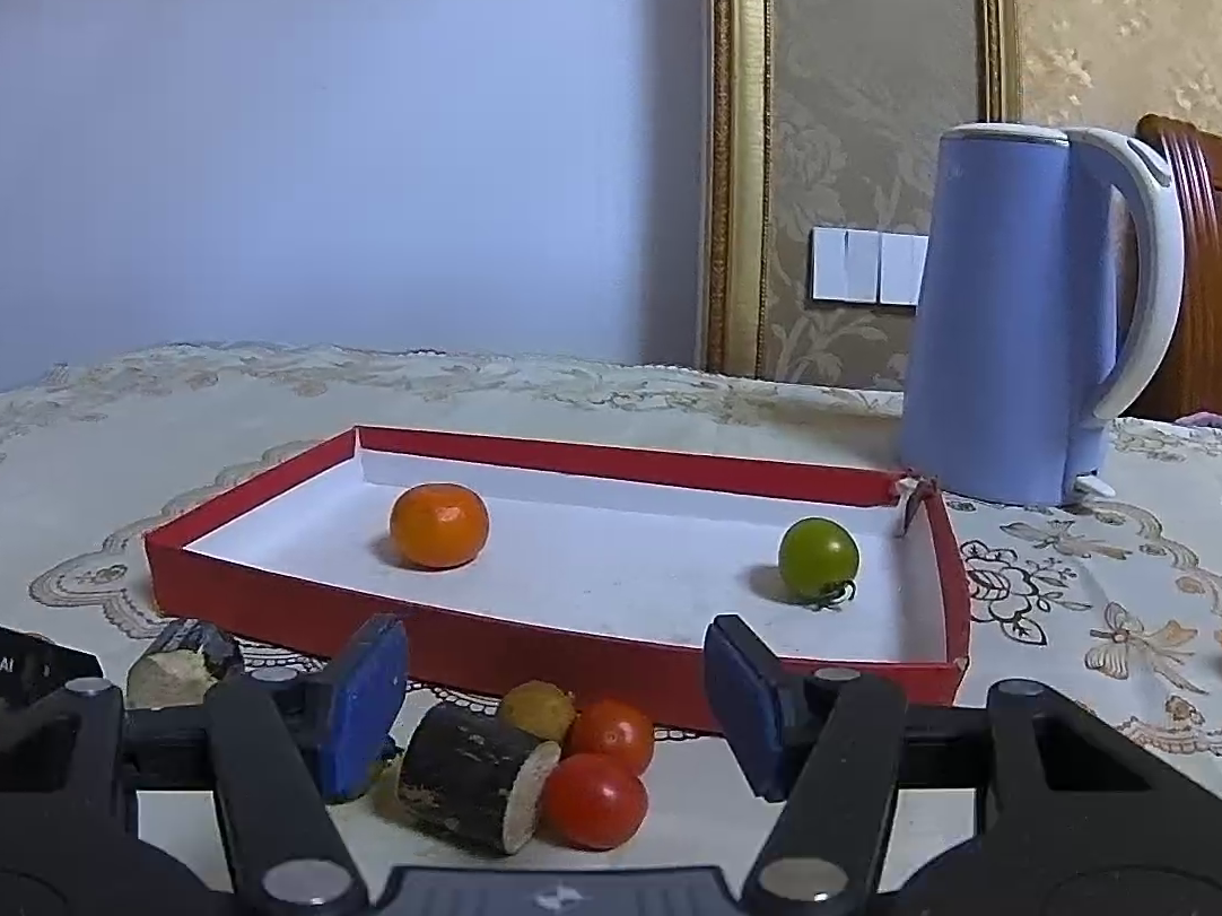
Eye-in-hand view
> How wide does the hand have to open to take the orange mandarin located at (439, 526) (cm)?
About 4.5 cm
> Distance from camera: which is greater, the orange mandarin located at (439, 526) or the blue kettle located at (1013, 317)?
The blue kettle
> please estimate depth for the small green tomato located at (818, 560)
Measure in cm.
About 33.8 cm
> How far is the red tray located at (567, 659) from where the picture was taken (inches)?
About 10.4 in
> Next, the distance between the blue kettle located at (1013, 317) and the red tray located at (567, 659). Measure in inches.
About 13.9 in
